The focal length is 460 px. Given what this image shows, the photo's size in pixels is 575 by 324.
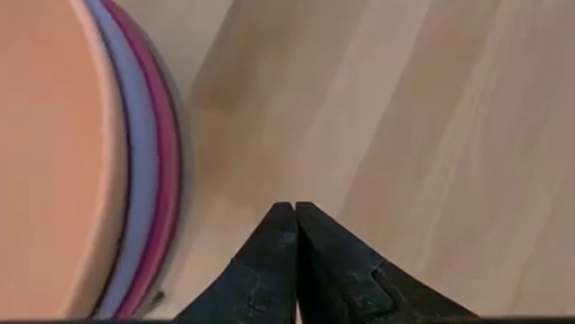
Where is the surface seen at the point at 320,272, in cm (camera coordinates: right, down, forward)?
(0.6, 1.9, 8.0)

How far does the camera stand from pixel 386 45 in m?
0.366

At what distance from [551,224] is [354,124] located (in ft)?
0.536

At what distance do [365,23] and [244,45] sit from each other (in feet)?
0.327

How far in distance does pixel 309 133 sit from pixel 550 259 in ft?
0.663

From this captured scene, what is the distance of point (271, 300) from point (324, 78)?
0.319 metres

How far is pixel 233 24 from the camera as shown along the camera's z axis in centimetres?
37.4

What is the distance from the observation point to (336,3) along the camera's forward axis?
370 millimetres

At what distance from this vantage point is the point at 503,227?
13.96 inches

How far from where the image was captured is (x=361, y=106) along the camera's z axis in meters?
0.365

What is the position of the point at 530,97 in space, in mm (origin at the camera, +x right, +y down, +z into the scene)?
(185, -49, 358)

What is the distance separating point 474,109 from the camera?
1.181 feet

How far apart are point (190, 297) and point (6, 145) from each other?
25.6 centimetres

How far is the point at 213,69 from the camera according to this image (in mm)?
373

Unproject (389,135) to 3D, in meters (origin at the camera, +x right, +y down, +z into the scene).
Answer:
(0.079, -0.021, 0.362)

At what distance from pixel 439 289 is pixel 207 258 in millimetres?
179

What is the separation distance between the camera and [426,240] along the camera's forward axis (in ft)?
1.172

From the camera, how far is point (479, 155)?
358 millimetres
